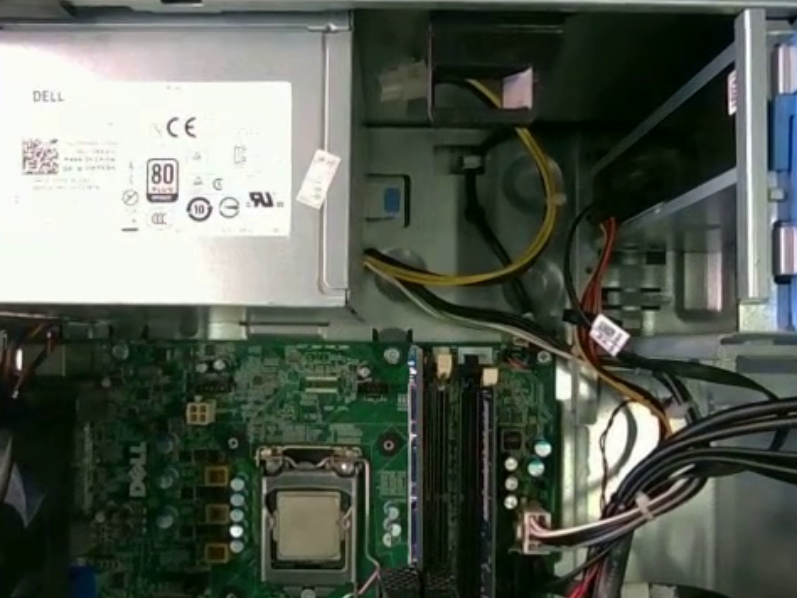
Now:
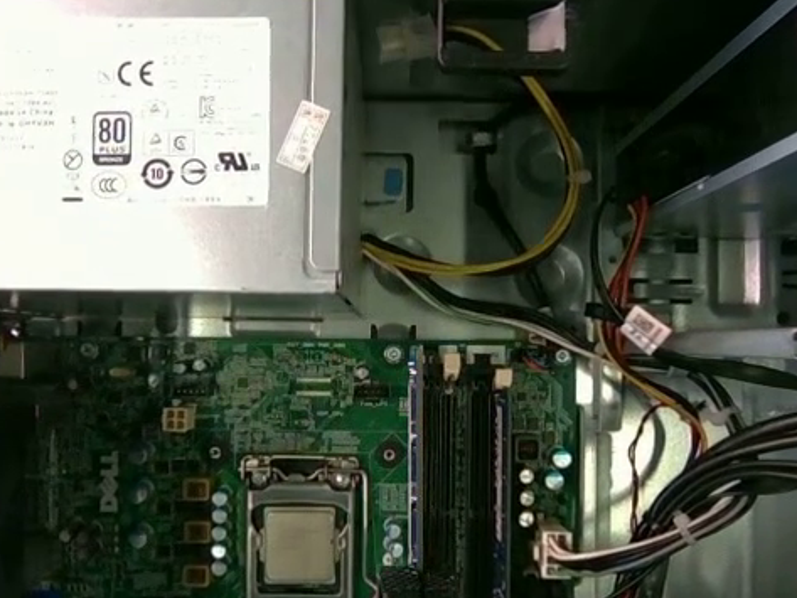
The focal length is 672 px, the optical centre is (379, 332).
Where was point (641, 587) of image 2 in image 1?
[608, 558]
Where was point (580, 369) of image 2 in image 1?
[560, 368]
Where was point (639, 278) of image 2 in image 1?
[612, 287]
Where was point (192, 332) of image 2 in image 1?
[212, 335]
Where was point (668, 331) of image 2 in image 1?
[627, 336]
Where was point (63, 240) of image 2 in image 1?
[122, 263]
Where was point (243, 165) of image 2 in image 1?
[269, 203]
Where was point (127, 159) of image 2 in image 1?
[174, 197]
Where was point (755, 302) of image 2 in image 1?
[717, 308]
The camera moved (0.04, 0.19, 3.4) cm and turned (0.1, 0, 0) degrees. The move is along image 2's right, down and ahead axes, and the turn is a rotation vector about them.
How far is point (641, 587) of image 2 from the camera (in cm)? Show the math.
Match in image 1: (608, 558)
Lens distortion: small
With the camera's turn undone = (608, 558) rotated by (-0.1, 0, 0) degrees = (608, 559)
Disparity in x = 608 − 641 = -33 px
Pixels from centre = 608 − 379 = 229 px
Depth = (focal length × move right − pixels from centre × move ahead) / disparity = (672 × 0.04 − 229 × 3.4) / (-33) = (26.88 − 778.6) / (-33) = -751.72 / (-33) = 22.8 cm
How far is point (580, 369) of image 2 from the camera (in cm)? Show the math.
Match in image 1: (560, 368)
Lens distortion: small
With the camera's turn undone = (560, 368) rotated by (-0.1, 0, 0) degrees = (560, 369)
Disparity in x = 560 − 580 = -20 px
Pixels from centre = 560 − 379 = 181 px
Depth = (focal length × move right − pixels from centre × move ahead) / disparity = (672 × 0.04 − 181 × 3.4) / (-20) = (26.88 − 615.4) / (-20) = -588.52 / (-20) = 29.4 cm
